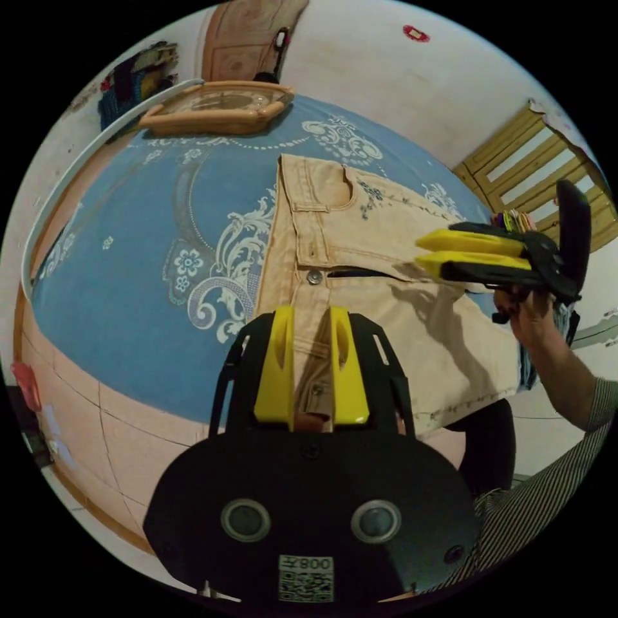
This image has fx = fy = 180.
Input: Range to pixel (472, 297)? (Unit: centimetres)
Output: ~39.5 centimetres
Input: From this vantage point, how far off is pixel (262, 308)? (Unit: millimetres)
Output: ~239 millimetres
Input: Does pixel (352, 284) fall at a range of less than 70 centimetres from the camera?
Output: yes
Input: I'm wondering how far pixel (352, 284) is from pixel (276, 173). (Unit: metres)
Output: ~0.274 metres
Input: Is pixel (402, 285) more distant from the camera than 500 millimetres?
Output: no
